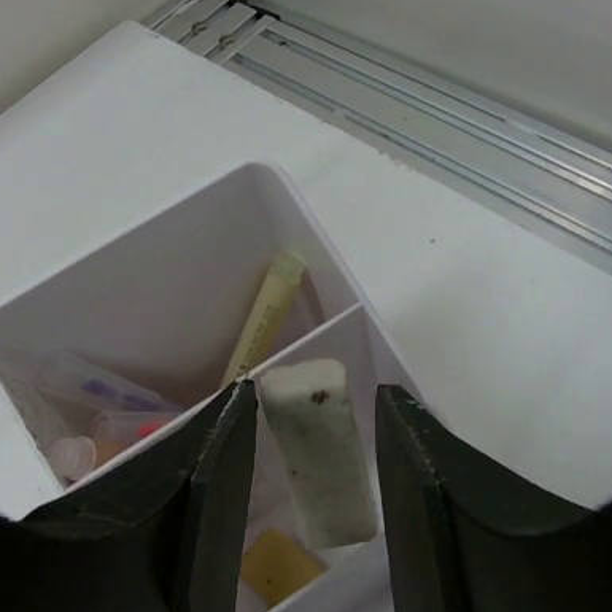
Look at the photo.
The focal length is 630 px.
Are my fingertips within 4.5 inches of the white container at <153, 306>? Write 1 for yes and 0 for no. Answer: 1
